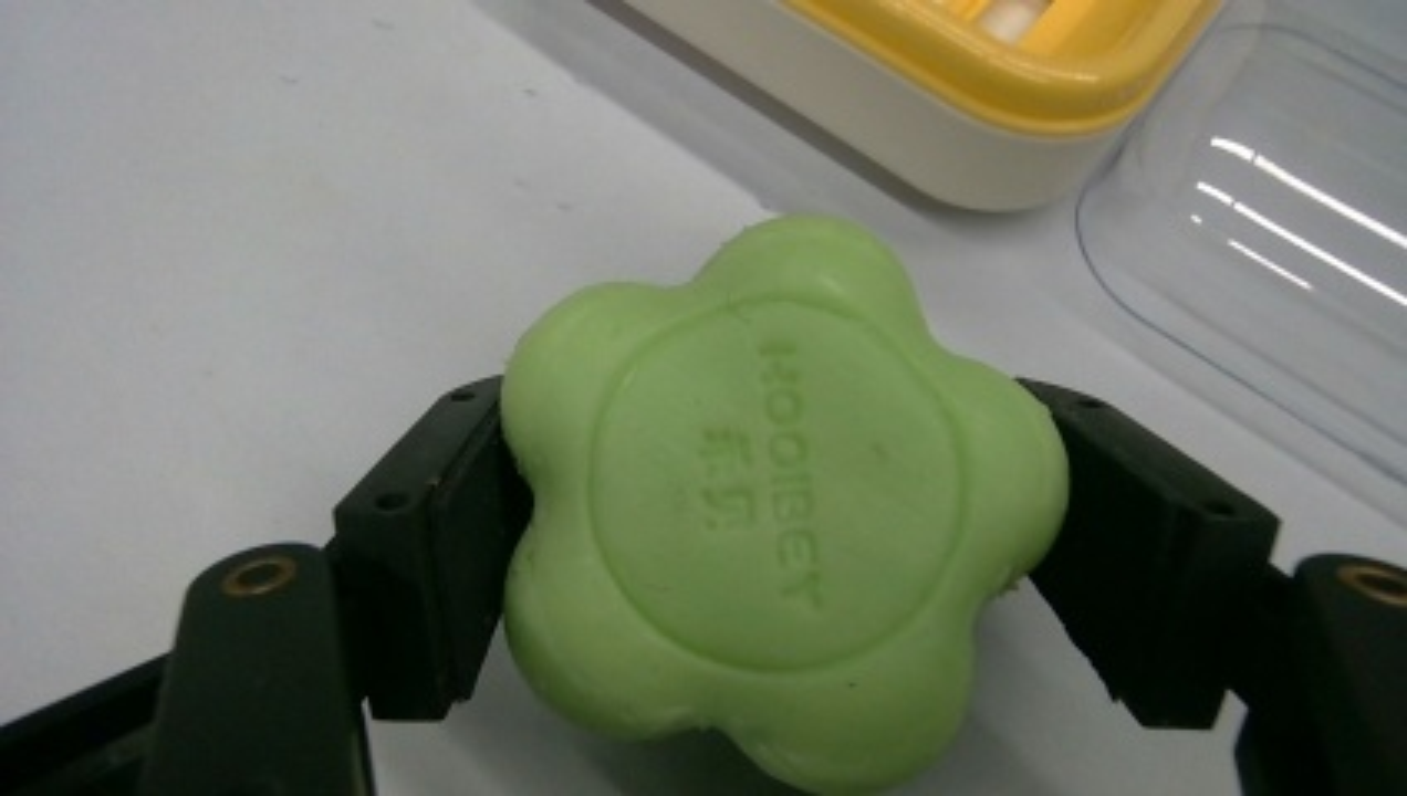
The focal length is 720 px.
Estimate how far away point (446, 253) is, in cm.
13.0
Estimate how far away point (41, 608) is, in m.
0.10
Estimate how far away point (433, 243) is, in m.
0.13
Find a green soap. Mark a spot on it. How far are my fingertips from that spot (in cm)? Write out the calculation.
Where the fingertips would meet: at (759, 439), depth ≈ 11.2 cm
Green soap: at (794, 472), depth ≈ 6.7 cm
Forward = object depth − fingertip depth = 6.7 − 11.2 = -4.5 cm
Right of the fingertips ≈ 0.0 cm
Down from the fingertips ≈ 0.0 cm
Distance = √(forward² + right² + down²) = √((-4.5)² + 0.0² + 0.0²) = 4.5 cm
